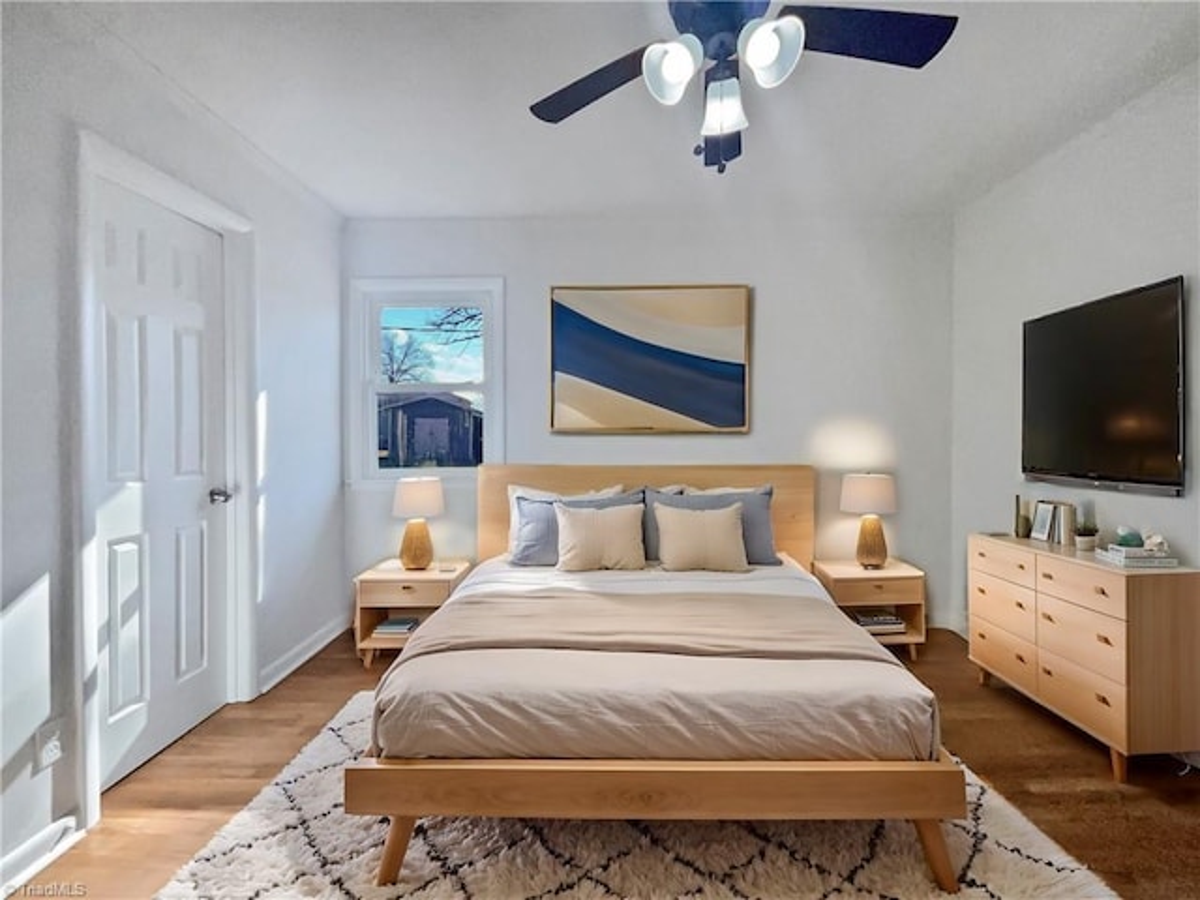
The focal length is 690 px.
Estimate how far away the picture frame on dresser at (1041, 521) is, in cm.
317.8
